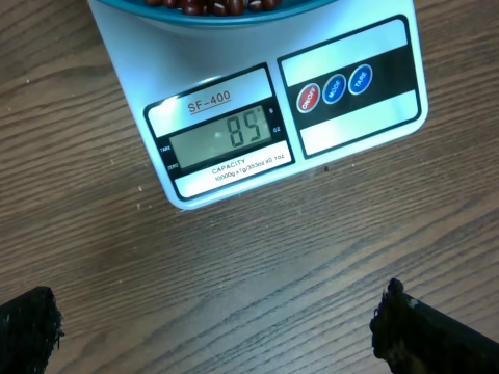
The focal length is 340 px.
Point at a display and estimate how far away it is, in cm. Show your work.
Location: (235, 133)
Endpoints: (175, 152), (266, 122)
Size in pixels = sqrt((266 - 175)**2 + (152 - 122)**2) = 96 px
Actual size ~ 5.2 cm
Distance from the camera = focal length * actual size / size in pixels = 340 * 5.2 / 96 = 18.4 cm
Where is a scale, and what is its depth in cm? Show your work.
Location: (262, 99)
Endpoints: (129, 104), (427, 104)
Size in pixels = 427 - 129 = 298 px
Actual size ~ 16.0 cm
Distance from the camera = focal length * actual size / size in pixels = 340 * 16.0 / 298 = 18.3 cm
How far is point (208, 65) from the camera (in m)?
0.170
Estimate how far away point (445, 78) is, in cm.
19.5
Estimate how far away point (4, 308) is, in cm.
7.8
